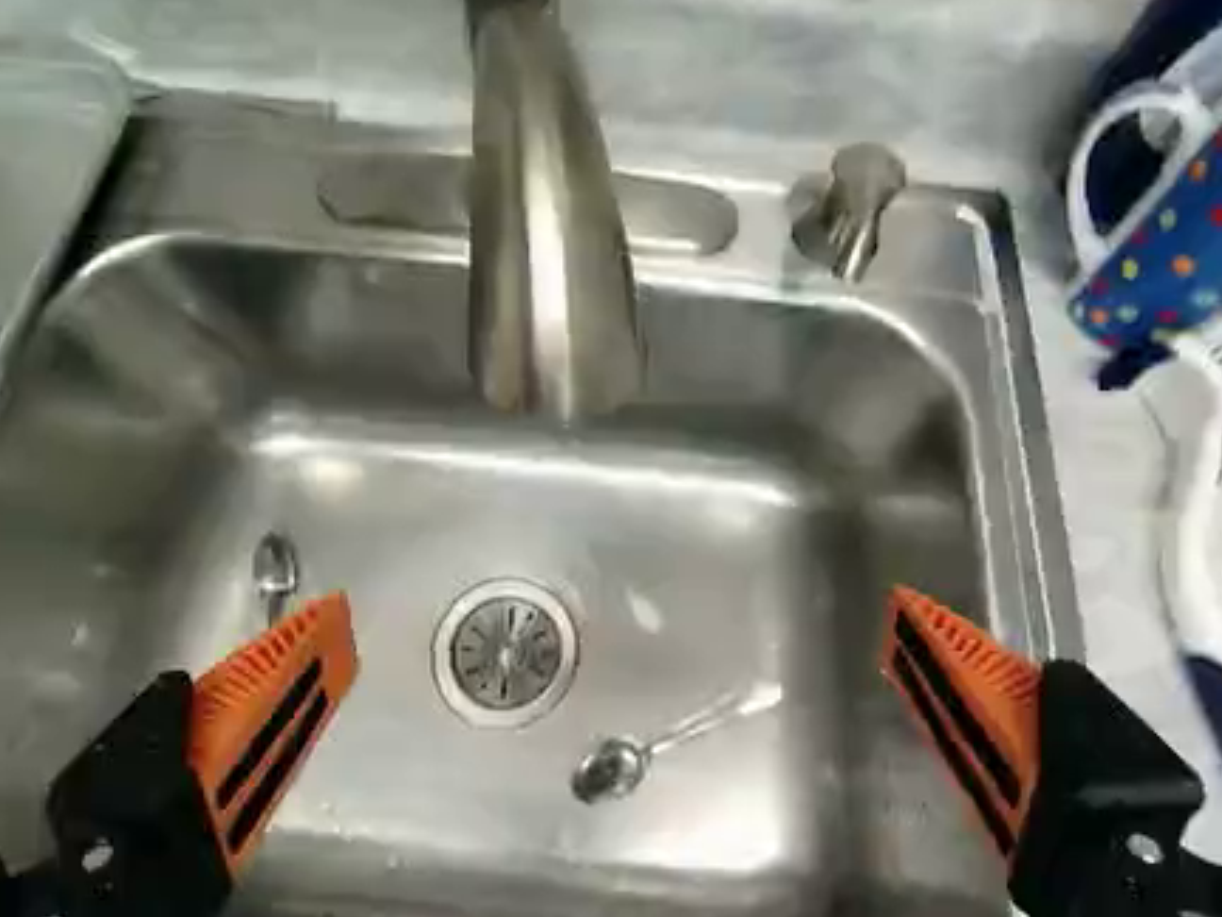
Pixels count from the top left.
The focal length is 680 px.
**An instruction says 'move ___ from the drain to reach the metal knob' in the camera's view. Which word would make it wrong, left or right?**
left

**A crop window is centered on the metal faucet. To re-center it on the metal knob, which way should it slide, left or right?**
right

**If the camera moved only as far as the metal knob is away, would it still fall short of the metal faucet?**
no

